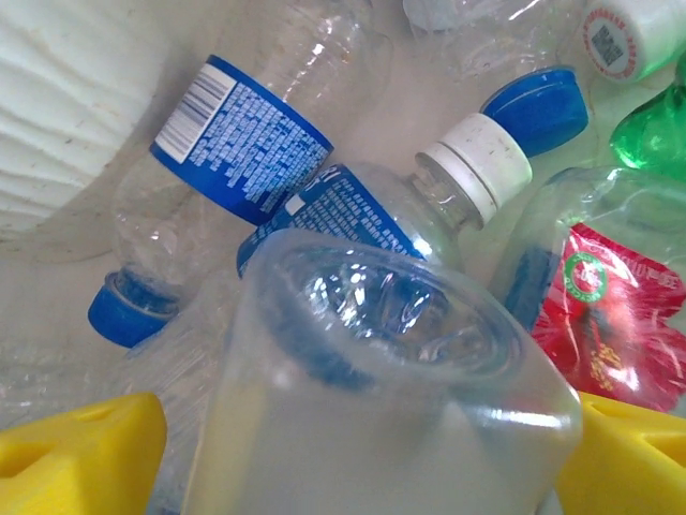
Reading the objects left to right like words in a sentence, does the crinkled blue-labelled bottle @ column 241, row 140 come after or before the white-capped bottle @ column 472, row 161?
Answer:
before
If the white-capped bottle @ column 472, row 161 is handed over to where the glossy red-labelled bottle @ column 611, row 322 sits, which way does it travel in the image, left or right?
Answer:
right
For the longest reach from an image edge to the bin @ column 64, row 106, should the arm enter from the left or right edge?
Answer:
right
If I crop the image to keep only what lies right of the gripper, will the glossy red-labelled bottle @ column 611, row 322 still be in the crop?
Answer:
yes
If every pixel's x were replaced by width minus x, which side would the bin @ column 64, row 106 land on, right or left?
Answer:
right
